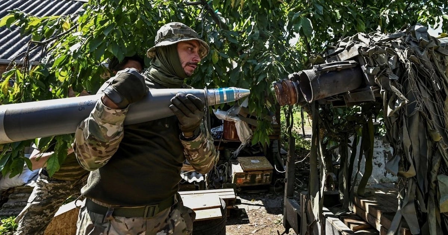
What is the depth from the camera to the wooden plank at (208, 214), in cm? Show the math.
Edge pixels: (195, 216), (222, 213)
Real span parallel to the image plane: about 32.5 cm
Span in pixels = sqrt((222 - 195)^2 + (216 - 213)^2) = 27 px
Focal length: about 280 px
Distance from the camera = focal length * real span / span in pixels = 280 * 32.5 / 27 = 337.0 cm
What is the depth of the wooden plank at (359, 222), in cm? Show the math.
Edge pixels: (339, 217), (376, 231)
Real span parallel to the image plane: about 33.6 cm
Span in pixels = sqrt((376 - 339)^2 + (231 - 217)^2) = 40 px
Distance from the camera = focal length * real span / span in pixels = 280 * 33.6 / 40 = 235.2 cm
